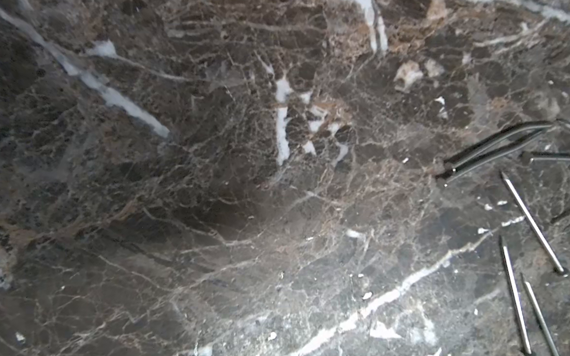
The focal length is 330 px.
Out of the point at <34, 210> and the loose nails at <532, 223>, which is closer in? the point at <34, 210>
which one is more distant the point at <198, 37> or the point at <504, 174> the point at <504, 174>
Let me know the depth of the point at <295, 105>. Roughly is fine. about 16 cm
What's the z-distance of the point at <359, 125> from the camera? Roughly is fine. about 17 cm
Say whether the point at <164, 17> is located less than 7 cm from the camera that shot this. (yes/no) no
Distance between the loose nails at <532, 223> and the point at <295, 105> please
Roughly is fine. about 15 cm
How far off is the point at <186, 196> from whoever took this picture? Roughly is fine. about 16 cm
